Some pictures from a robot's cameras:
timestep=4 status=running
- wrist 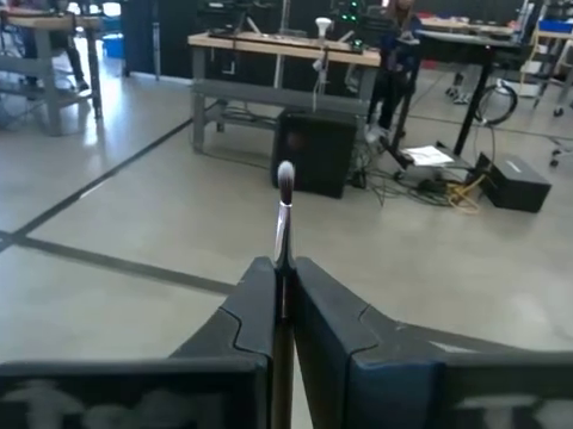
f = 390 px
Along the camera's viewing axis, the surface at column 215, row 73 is 2.7 meters out.
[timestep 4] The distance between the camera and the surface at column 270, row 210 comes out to 2.2 meters.
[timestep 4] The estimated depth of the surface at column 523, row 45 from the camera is 2.5 meters.
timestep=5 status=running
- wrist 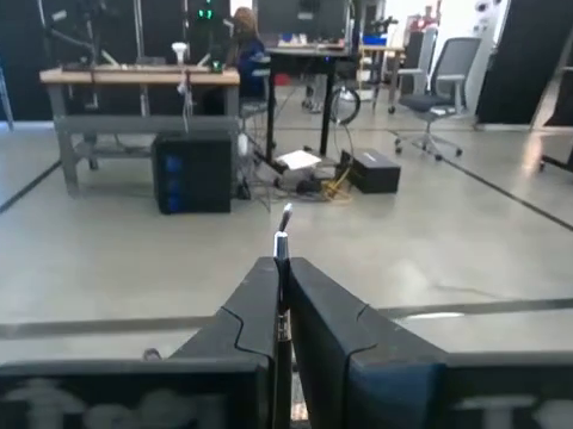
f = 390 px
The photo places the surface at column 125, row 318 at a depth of 1.5 meters.
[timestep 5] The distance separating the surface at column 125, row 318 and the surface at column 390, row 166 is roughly 2.2 meters.
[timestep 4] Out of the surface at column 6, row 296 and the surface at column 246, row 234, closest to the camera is the surface at column 6, row 296.
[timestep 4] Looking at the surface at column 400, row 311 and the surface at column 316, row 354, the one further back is the surface at column 400, row 311.
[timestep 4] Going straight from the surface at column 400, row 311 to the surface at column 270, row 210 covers 0.9 meters.
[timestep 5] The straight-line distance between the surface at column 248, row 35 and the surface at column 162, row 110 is 0.9 meters.
